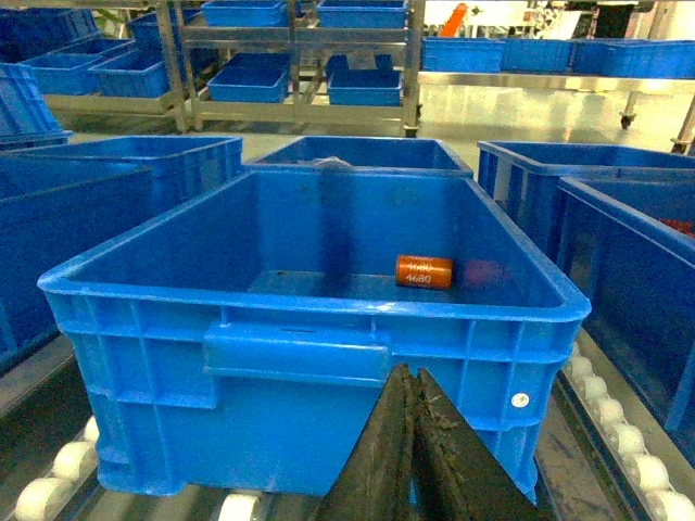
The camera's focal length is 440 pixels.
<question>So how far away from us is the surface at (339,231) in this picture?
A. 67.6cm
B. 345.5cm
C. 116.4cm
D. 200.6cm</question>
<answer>A.</answer>
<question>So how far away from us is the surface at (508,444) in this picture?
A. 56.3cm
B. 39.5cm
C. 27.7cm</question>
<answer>C.</answer>
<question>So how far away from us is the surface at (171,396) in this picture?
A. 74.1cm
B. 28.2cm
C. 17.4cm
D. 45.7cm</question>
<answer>B.</answer>
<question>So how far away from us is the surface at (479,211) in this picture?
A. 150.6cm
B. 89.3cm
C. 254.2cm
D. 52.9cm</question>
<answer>D.</answer>
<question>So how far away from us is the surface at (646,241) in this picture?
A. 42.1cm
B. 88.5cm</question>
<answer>A.</answer>
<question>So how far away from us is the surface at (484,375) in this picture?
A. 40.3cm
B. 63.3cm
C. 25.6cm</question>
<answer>C.</answer>
